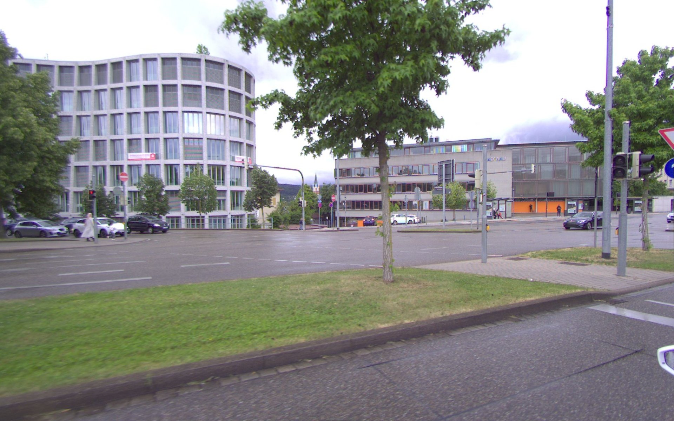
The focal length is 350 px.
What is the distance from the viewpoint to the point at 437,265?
958 cm

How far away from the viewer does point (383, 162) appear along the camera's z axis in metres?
6.83

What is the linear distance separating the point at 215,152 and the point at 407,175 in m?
34.8

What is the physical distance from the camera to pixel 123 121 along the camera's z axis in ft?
163

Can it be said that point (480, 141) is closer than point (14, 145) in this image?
Yes

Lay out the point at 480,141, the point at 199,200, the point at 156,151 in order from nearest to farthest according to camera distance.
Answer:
the point at 480,141 → the point at 199,200 → the point at 156,151

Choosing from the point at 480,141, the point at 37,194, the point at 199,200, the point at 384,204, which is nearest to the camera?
the point at 384,204

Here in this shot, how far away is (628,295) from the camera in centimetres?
619

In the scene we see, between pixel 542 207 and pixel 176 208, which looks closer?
pixel 176 208

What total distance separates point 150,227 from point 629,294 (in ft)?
101

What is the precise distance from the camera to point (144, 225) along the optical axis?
1132 inches

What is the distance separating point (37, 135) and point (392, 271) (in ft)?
64.9

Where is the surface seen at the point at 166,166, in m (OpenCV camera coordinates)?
(-24.90, -6.43, 49.88)

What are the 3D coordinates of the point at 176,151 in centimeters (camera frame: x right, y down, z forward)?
(-2355, -851, 4974)

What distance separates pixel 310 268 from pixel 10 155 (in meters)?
20.9

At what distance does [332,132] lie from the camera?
6.89 meters

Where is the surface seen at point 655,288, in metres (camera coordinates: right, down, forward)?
(6.10, 1.41, 6.68)

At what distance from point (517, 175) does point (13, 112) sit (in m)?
75.7

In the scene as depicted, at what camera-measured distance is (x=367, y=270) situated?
8.25 metres

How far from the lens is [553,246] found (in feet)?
44.2

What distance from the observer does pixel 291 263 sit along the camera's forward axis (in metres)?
10.4

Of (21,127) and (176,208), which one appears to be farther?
(176,208)

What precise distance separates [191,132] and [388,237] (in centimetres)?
4916
